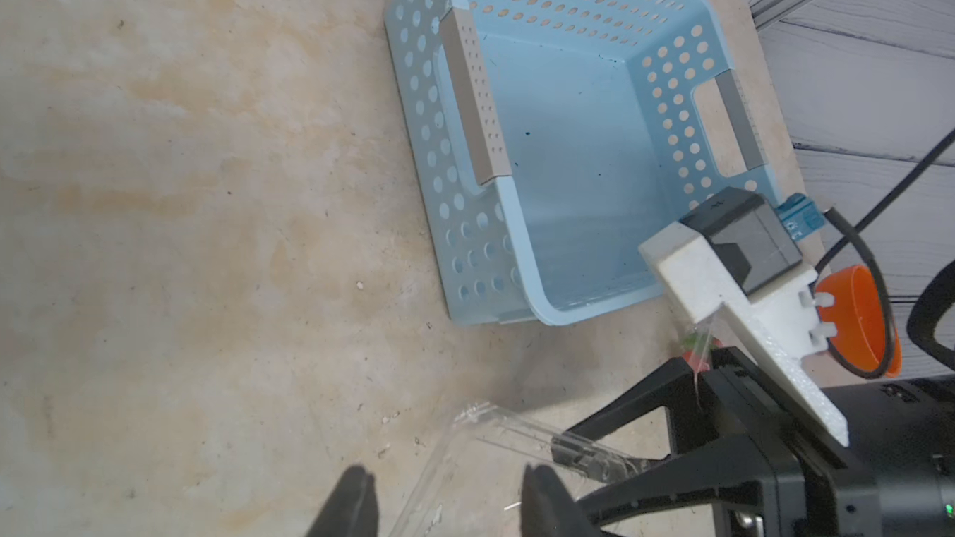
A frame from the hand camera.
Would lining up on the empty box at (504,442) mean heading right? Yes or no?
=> Yes
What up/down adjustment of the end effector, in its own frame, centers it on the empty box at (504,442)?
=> Down: 0.145 m
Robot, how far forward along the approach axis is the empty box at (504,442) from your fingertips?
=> About 0.119 m
